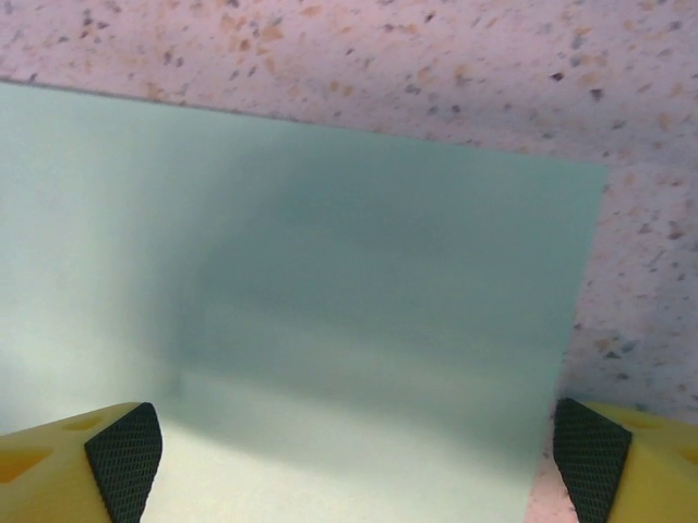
**Find the real distance, not the image one, between the spot at pixel 508,382 and the spot at pixel 274,381. Roughly is fine.**
2 inches.

**Say the depth of the spot at pixel 343,218. Roughly is fine.**
4 inches.

**From this vantage point, how far off is the spot at pixel 274,381? Roughly is fine.**
4 inches.

**Give the depth of the spot at pixel 86,321 relative to the camera. Roughly is fine.**
4 inches.

**Depth-wise, which is further back, the spot at pixel 65,501 or the spot at pixel 522,246?**
The spot at pixel 522,246.

**camera to the spot at pixel 508,382 distance pls
Roughly is fine.**
4 inches.

**What depth does the camera see the spot at pixel 388,302 at? Roughly is fine.**
4 inches.

